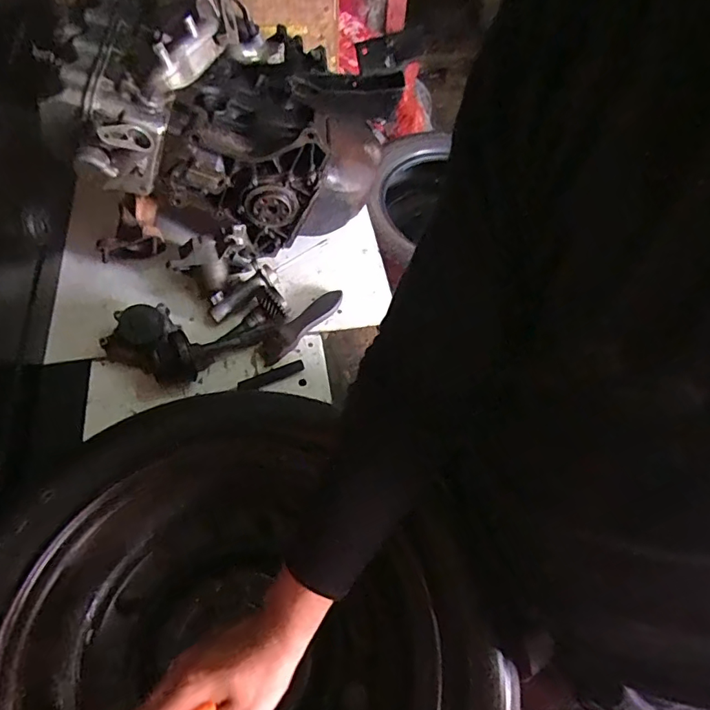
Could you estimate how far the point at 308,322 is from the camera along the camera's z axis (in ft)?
2.694

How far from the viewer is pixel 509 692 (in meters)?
0.447

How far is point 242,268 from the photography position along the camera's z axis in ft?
2.865

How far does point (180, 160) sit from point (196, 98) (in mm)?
90

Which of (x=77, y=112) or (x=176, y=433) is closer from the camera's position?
(x=176, y=433)

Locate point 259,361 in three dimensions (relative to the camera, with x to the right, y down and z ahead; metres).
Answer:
(-0.149, 0.010, 0.772)

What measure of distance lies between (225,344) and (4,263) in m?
0.372

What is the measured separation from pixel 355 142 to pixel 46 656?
2.605 feet

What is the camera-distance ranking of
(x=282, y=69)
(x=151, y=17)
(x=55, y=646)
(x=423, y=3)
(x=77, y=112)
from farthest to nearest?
1. (x=423, y=3)
2. (x=282, y=69)
3. (x=151, y=17)
4. (x=77, y=112)
5. (x=55, y=646)

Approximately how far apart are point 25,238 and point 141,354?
281 millimetres

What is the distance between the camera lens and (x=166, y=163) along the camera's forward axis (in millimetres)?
705

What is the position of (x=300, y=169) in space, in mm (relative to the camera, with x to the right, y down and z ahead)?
(-81, -275, 735)

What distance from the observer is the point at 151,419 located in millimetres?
554

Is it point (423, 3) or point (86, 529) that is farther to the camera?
point (423, 3)

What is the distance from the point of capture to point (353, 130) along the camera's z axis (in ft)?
2.661

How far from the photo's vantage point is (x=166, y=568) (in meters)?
0.570

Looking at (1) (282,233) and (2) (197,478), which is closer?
(2) (197,478)

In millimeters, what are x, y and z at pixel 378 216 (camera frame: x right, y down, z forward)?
(52, -302, 1085)

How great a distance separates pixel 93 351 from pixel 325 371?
365mm

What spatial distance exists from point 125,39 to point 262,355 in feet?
1.575

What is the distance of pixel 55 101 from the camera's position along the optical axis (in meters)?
0.614

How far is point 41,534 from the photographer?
0.493 metres

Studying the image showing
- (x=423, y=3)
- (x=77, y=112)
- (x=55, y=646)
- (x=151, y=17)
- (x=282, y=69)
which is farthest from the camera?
(x=423, y=3)
